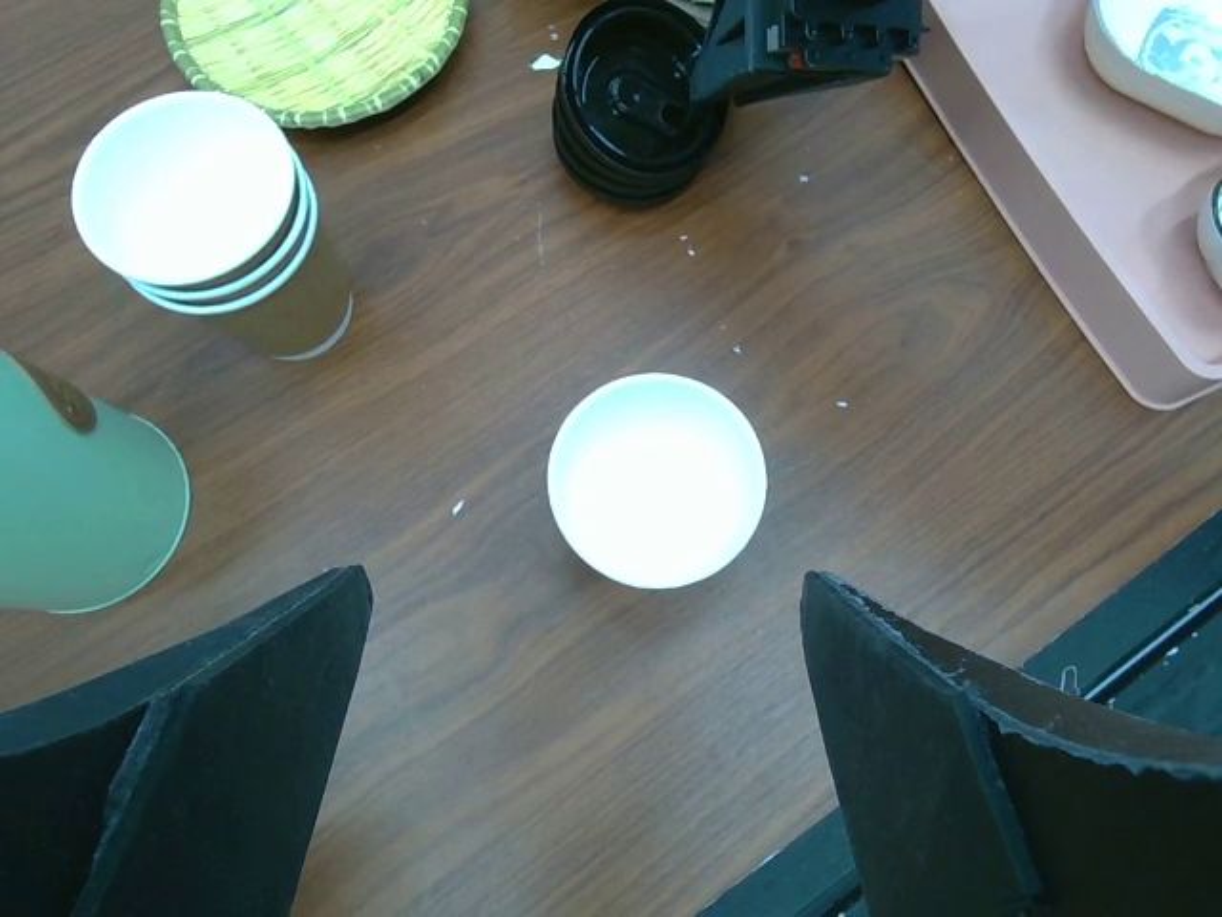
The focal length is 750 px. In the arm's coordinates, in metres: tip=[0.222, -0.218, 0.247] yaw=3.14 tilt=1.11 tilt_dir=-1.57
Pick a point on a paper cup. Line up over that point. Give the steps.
Paper cup: at (184, 186)
Spot straight below the gripper: (600, 637)
Gap right in the picture ≈ -0.168 m
Gap up in the picture ≈ 0.173 m
Picture right, in the arm's axes = (cos(yaw), sin(yaw)) = (cos(3.14), sin(3.14)) = (-1.000, 0.002)
Picture up, in the arm's axes = (-sin(yaw), cos(yaw)) = (-0.002, -1.000)
Move = gap right · picture right + gap up · picture up = -0.168 · (-1.000, 0.002) + 0.173 · (-0.002, -1.000) = (0.168, -0.173) m
Target = tip + move = (0.222, -0.218) + (0.168, -0.173) = (0.390, -0.391) m
Length of the move = √(0.168² + (-0.173)²) = 0.241 m
Already lined up (within 0.02 m)? 0.241 ≥ 0.02, so no
